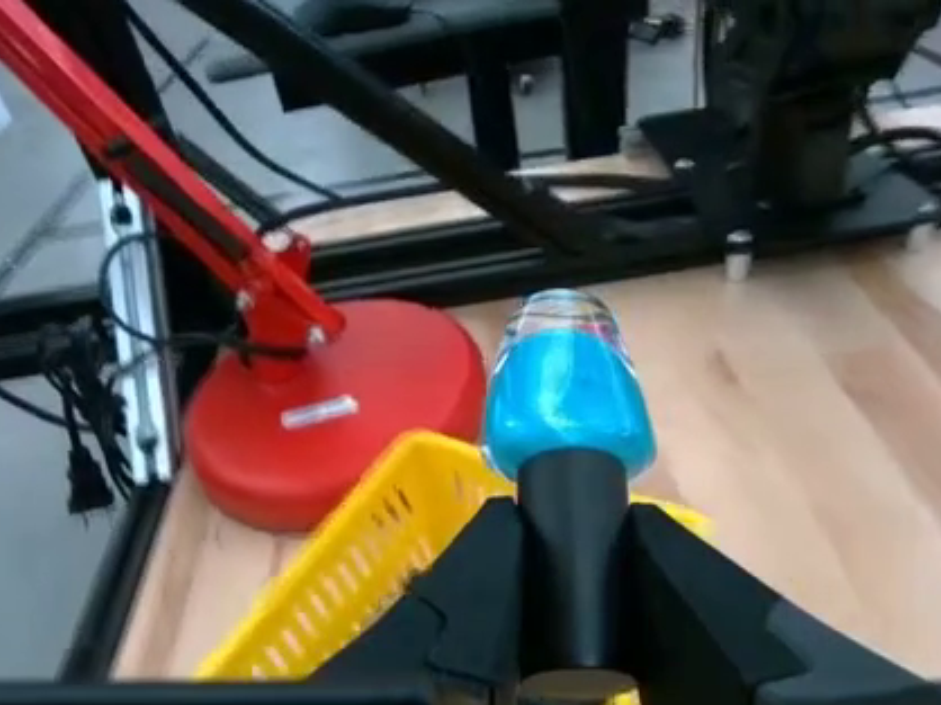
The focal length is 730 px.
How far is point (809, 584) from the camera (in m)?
0.264
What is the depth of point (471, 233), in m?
0.457
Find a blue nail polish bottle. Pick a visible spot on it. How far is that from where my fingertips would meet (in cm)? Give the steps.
Where the fingertips would meet: at (573, 533), depth ≈ 10.9 cm
Blue nail polish bottle: at (566, 402), depth ≈ 10.3 cm
Forward = object depth - fingertip depth = 10.3 - 10.9 = -0.6 cm
Right of the fingertips ≈ -0.2 cm
Down from the fingertips ≈ -1.9 cm
Total distance = √(forward² + right² + down²) = √((-0.6)² + (-0.2)² + (-1.9)²) = 2.0 cm
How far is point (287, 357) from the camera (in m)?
0.339
